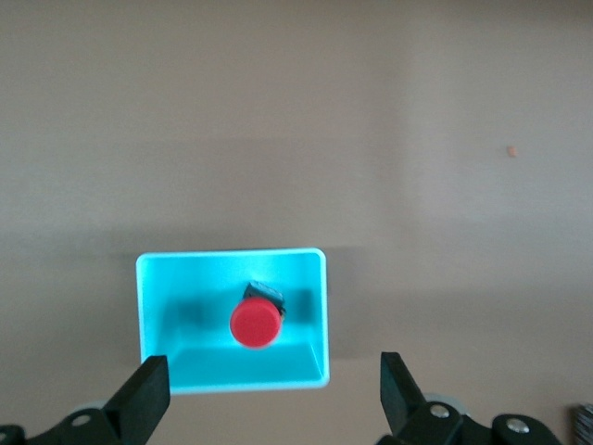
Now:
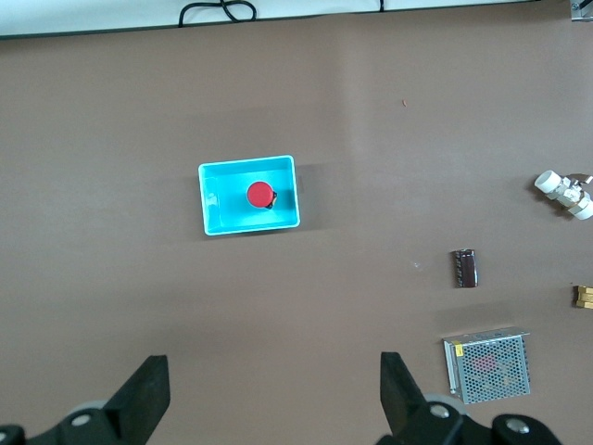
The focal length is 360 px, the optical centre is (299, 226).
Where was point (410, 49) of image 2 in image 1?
[529, 59]
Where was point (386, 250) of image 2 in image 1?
[462, 399]
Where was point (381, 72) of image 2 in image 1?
[478, 95]
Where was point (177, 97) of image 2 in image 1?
[113, 109]
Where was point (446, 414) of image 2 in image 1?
on the gripper
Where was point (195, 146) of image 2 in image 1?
[141, 201]
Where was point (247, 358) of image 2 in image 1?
out of view
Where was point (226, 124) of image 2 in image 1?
[201, 165]
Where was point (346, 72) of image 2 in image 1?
[420, 90]
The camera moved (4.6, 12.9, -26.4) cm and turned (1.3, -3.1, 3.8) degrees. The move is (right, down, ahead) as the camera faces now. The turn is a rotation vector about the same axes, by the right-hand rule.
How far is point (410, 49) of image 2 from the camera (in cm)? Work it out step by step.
Same point in image 1: (529, 59)
Lens distortion: small
With the camera's turn undone = (529, 59) rotated by (-1.3, 3.1, -3.8) degrees = (543, 47)
Shift in x = 543 - 410 = 133 px
Pixels from centre = 543 - 299 = 244 px
Depth = (focal length * move right - pixels from centre * move ahead) / shift = (360 * 4.6 - 244 * (-26.4)) / 133 = (1656 - (-6441.6)) / 133 = 8097.6 / 133 = 60.9 cm
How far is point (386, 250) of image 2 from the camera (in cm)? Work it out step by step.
Same point in image 1: (462, 399)
Lens distortion: small
With the camera's turn undone = (462, 399) rotated by (-1.3, 3.1, -3.8) degrees = (500, 402)
Shift in y = 402 - 250 = 152 px
Pixels from centre = 402 - 226 = 176 px
Depth = (focal length * move down - pixels from centre * move ahead) / shift = (360 * 12.9 - 176 * (-26.4)) / 152 = (4644 - (-4646.4)) / 152 = 9290.4 / 152 = 61.1 cm
